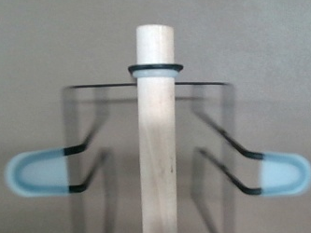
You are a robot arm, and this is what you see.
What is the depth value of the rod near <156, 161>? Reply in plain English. The camera is 13.2 cm from the rod near <156, 161>.
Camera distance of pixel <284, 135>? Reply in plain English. Depth: 37.9 cm.
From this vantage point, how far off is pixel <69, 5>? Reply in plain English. That's 38.4 cm.
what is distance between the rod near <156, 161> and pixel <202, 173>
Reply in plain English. My estimate is 26.5 cm.
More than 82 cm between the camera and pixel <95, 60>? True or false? False
